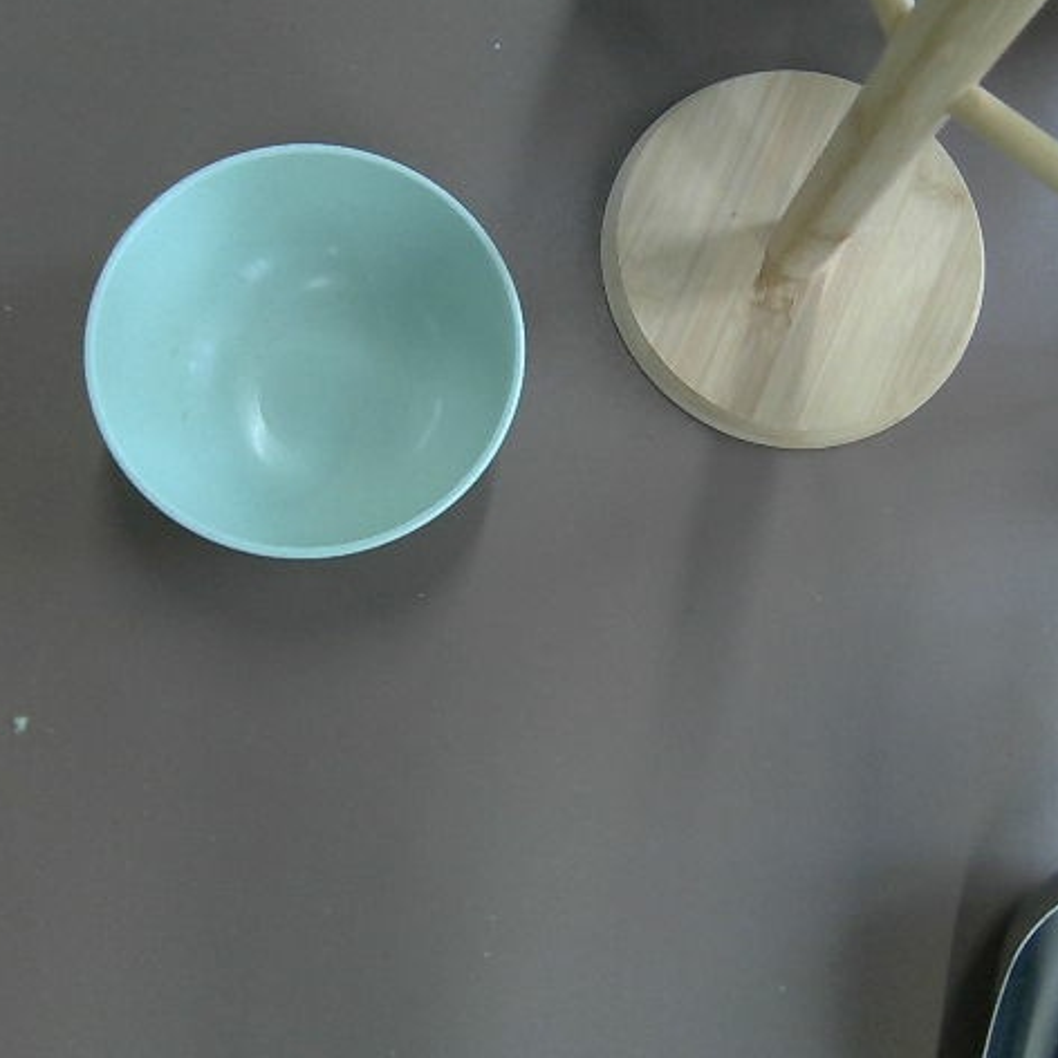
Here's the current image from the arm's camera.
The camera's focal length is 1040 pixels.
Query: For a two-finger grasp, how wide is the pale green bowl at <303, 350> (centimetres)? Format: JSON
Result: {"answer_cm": 13.5}
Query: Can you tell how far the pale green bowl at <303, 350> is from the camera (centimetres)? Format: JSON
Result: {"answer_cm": 37.0}
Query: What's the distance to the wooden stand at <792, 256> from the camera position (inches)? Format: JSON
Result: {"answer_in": 14.9}
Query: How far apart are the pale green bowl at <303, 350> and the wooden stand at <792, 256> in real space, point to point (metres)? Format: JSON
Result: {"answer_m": 0.180}
